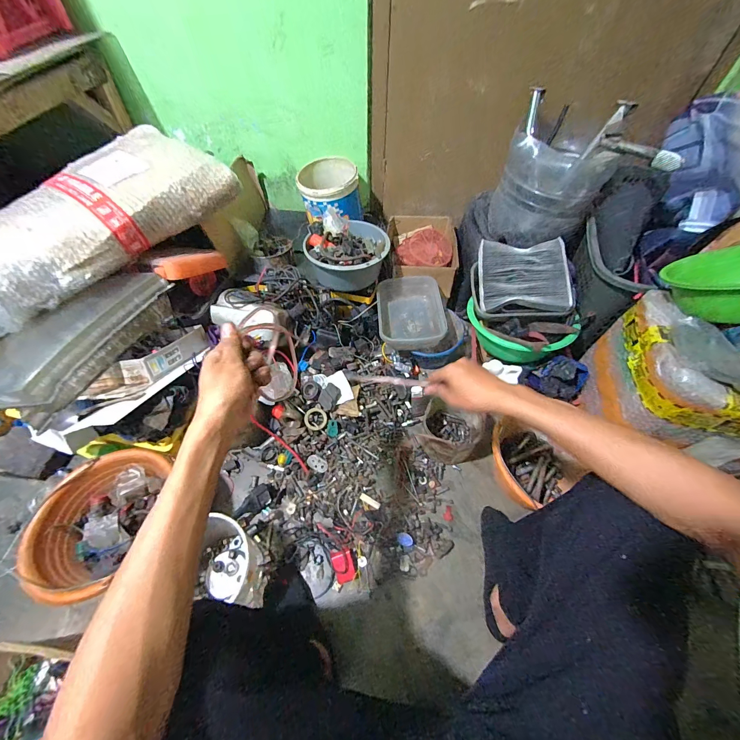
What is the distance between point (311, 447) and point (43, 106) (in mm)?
990

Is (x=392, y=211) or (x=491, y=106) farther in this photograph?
(x=392, y=211)

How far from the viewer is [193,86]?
0.898 meters

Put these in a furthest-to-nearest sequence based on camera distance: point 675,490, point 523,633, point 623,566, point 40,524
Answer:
point 40,524, point 523,633, point 623,566, point 675,490

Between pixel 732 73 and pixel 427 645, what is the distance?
140.4cm

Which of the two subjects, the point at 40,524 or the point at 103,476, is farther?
the point at 103,476

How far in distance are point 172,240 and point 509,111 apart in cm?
98.9

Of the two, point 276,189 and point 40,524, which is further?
point 276,189

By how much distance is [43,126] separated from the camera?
28.98 inches

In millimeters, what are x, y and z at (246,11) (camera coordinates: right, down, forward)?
(-293, -850, 764)

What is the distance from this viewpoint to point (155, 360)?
2.300ft

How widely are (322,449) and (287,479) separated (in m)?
0.110

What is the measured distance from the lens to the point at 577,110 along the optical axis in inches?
32.40

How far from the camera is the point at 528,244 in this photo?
0.864 metres

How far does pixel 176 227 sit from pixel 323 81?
1.839ft

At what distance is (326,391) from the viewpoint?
836mm

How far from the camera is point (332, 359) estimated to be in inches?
36.08

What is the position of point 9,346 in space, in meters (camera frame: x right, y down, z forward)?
(-0.736, -0.049, 0.657)

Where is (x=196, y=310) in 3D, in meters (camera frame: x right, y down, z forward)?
(-0.461, -0.158, 0.853)

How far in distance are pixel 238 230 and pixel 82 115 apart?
1.393ft

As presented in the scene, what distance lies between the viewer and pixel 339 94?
2.889 ft

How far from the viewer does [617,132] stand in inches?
27.21

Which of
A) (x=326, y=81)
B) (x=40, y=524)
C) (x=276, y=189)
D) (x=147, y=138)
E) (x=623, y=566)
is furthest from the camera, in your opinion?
(x=276, y=189)
